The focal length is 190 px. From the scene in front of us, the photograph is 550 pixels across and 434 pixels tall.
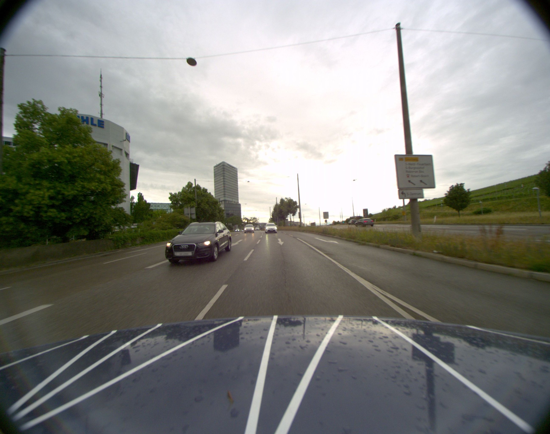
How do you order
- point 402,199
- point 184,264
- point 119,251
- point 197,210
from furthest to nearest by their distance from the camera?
1. point 197,210
2. point 119,251
3. point 402,199
4. point 184,264

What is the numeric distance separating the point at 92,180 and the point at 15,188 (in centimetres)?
299

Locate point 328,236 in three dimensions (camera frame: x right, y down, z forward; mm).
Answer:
(5133, 1690, 18943)

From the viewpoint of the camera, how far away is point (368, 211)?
59143 mm

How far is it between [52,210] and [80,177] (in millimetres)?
2524

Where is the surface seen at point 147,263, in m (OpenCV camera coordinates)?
(-5.70, 1.99, 8.58)

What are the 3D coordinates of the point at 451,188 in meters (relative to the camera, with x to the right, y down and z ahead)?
(34.13, -5.99, 37.55)

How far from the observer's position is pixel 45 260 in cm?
969

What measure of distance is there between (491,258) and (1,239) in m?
20.1

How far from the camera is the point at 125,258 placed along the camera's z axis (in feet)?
35.2

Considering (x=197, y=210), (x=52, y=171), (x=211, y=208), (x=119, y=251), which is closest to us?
(x=52, y=171)

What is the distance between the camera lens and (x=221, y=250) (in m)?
8.51

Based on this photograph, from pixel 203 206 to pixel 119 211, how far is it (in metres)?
22.8

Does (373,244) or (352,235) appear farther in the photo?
(352,235)

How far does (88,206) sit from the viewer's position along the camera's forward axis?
37.9 feet

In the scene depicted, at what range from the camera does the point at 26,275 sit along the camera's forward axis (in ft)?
26.7

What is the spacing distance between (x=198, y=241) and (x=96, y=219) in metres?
9.68

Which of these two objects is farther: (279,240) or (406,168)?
(279,240)

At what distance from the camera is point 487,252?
6.21 metres

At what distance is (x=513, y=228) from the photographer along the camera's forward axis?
16048mm

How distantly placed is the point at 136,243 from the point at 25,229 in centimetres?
706

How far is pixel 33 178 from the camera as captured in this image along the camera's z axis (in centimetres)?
1102

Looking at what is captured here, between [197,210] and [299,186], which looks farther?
[299,186]
